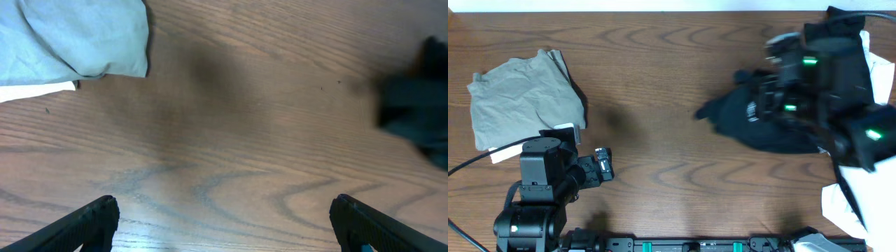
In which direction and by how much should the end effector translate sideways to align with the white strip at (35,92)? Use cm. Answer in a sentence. It comes to 22.9 cm to the left.
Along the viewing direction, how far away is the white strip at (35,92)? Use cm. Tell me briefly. Around 27.0 cm.
